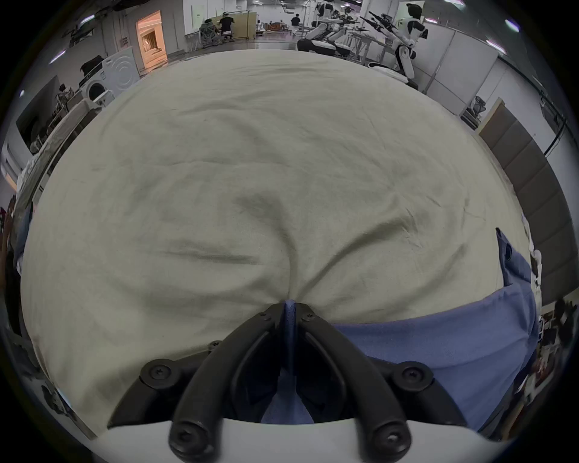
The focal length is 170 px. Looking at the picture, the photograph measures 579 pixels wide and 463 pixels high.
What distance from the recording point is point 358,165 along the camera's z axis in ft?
0.46

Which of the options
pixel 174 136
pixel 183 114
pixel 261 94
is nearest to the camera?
pixel 174 136

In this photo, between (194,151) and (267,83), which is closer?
(194,151)

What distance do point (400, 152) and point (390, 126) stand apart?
6.7 cm

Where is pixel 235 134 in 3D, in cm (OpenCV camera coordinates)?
(-5.3, -9.6, 14.4)

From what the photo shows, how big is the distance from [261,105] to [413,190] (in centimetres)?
19.9

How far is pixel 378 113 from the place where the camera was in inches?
8.07

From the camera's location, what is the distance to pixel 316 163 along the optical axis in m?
0.14

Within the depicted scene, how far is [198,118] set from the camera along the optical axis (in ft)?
0.51

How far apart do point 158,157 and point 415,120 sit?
0.42 m

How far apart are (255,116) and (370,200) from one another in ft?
0.49

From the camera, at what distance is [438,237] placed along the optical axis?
12.3 centimetres

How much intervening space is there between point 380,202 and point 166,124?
259mm

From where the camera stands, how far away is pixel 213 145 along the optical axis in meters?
0.14

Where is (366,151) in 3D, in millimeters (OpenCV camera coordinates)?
(79, -84, 153)

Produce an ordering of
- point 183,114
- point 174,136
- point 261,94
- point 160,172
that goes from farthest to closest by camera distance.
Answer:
point 261,94 > point 183,114 > point 174,136 > point 160,172

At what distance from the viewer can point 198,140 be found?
13.8 cm

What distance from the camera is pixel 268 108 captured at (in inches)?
6.72

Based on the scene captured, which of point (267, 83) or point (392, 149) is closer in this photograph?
point (392, 149)

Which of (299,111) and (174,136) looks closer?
(174,136)

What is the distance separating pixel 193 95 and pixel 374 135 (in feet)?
0.92

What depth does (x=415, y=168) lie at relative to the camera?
156mm

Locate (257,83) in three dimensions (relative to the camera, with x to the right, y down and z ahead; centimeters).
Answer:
(-5.3, -24.8, 21.1)
